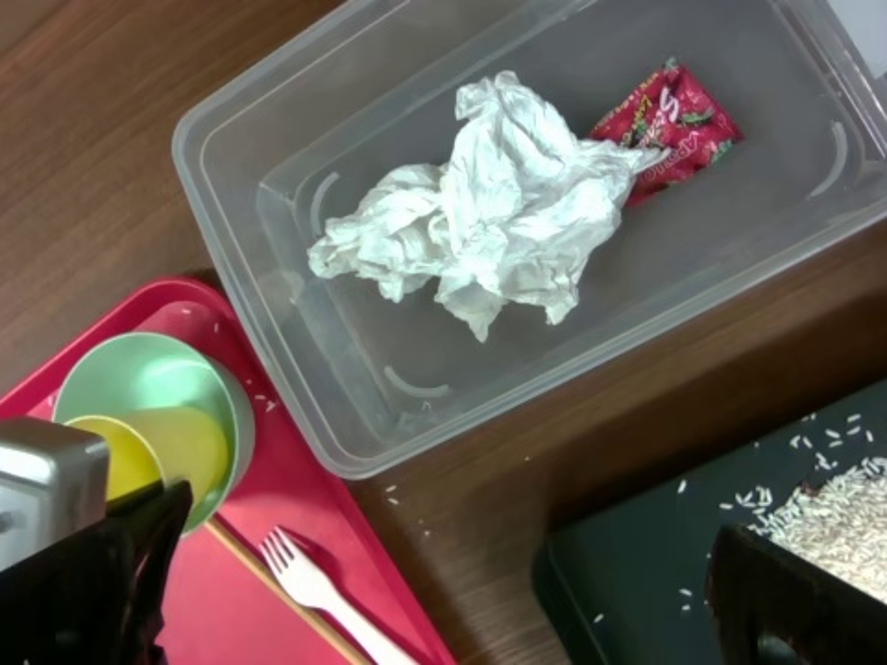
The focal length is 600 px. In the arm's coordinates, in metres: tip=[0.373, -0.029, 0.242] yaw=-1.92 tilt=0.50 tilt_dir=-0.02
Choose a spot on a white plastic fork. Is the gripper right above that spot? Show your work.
White plastic fork: at (307, 584)
Where the gripper would land: (499, 412)
Offset right in the picture ≈ -0.113 m
Offset up in the picture ≈ -0.104 m
Picture right, in the arm's axes = (cos(yaw), sin(yaw)) = (cos(-1.92), sin(-1.92)) = (-0.342, -0.940)
Picture up, in the arm's axes = (-sin(yaw), cos(yaw)) = (0.940, -0.342)
Move = offset right · picture right + offset up · picture up = -0.113 · (-0.342, -0.940) + (-0.104) · (0.940, -0.342) = (-0.059, 0.142) m
New position = tip + move = (0.373, -0.029) + (-0.059, 0.142) = (0.314, 0.113) m
Length of the move = √((-0.059)² + 0.142²) = 0.154 m
Lined up (within 0.02 m)? 0.154 ≥ 0.02, so no
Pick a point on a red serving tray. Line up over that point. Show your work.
Red serving tray: at (233, 625)
Where the gripper would land: (499, 412)
Offset right in the picture ≈ -0.164 m
Offset up in the picture ≈ -0.135 m
Picture right, in the arm's axes = (cos(yaw), sin(yaw)) = (cos(-1.92), sin(-1.92)) = (-0.342, -0.940)
Picture up, in the arm's axes = (-sin(yaw), cos(yaw)) = (0.940, -0.342)
Move = offset right · picture right + offset up · picture up = -0.164 · (-0.342, -0.940) + (-0.135) · (0.940, -0.342) = (-0.071, 0.200) m
New position = tip + move = (0.373, -0.029) + (-0.071, 0.200) = (0.302, 0.171) m
Length of the move = √((-0.071)² + 0.200²) = 0.212 m
Lined up before moving (within 0.02 m)? 0.212 ≥ 0.02, so no
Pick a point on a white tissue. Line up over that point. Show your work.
White tissue: at (492, 220)
Where the gripper would land: (499, 412)
Offset right in the picture ≈ -0.001 m
Offset up in the picture ≈ 0.100 m
Picture right, in the arm's axes = (cos(yaw), sin(yaw)) = (cos(-1.92), sin(-1.92)) = (-0.342, -0.940)
Picture up, in the arm's axes = (-sin(yaw), cos(yaw)) = (0.940, -0.342)
Move = offset right · picture right + offset up · picture up = -0.001 · (-0.342, -0.940) + 0.100 · (0.940, -0.342) = (0.094, -0.033) m
New position = tip + move = (0.373, -0.029) + (0.094, -0.033) = (0.467, -0.062) m
Length of the move = √(0.094² + (-0.033)²) = 0.100 m
Lined up before moving (within 0.02 m)? 0.100 ≥ 0.02, so no
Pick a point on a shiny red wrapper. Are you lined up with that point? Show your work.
Shiny red wrapper: at (669, 117)
Where the gripper would land: (499, 412)
Offset right in the picture ≈ 0.089 m
Offset up in the picture ≈ 0.155 m
Picture right, in the arm's axes = (cos(yaw), sin(yaw)) = (cos(-1.92), sin(-1.92)) = (-0.342, -0.940)
Picture up, in the arm's axes = (-sin(yaw), cos(yaw)) = (0.940, -0.342)
Move = offset right · picture right + offset up · picture up = 0.089 · (-0.342, -0.940) + 0.155 · (0.940, -0.342) = (0.115, -0.137) m
New position = tip + move = (0.373, -0.029) + (0.115, -0.137) = (0.488, -0.166) m
Length of the move = √(0.115² + (-0.137)²) = 0.179 m
Lined up (within 0.02 m)? 0.179 ≥ 0.02, so no
